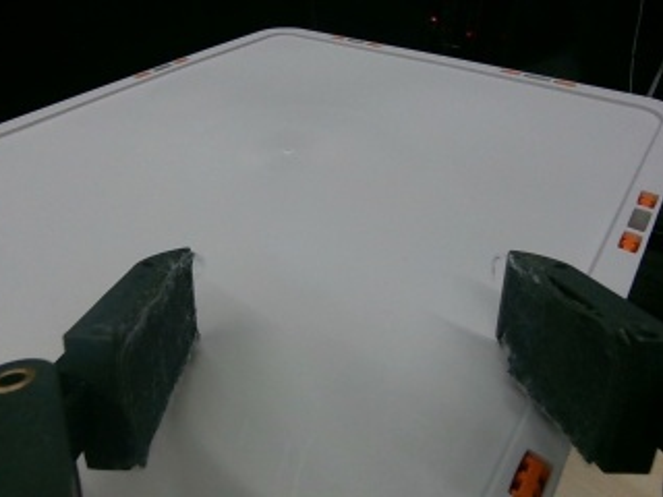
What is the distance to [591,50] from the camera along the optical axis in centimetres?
180.5

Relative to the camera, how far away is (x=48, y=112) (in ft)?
0.666

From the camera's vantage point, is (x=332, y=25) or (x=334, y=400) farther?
(x=332, y=25)

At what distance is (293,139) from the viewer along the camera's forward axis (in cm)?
18.7

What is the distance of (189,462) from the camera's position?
0.079 metres

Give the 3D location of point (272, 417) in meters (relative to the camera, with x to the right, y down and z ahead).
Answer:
(-0.011, 0.032, 0.085)

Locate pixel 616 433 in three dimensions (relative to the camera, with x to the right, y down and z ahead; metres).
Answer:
(0.041, 0.027, 0.067)

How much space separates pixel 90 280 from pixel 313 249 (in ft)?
0.205

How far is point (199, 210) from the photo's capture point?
15.0cm

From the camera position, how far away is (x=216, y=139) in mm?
187

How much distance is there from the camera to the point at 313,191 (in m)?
0.160

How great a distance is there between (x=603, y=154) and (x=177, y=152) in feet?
0.549

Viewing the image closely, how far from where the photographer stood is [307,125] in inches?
7.73

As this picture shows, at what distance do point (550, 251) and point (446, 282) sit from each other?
1.34 inches

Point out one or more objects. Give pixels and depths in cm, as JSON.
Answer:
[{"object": "white lid", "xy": [336, 156], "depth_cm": 17.8}]

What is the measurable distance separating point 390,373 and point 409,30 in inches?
61.96

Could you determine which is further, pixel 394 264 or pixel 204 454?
pixel 394 264

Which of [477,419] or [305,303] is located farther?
[305,303]
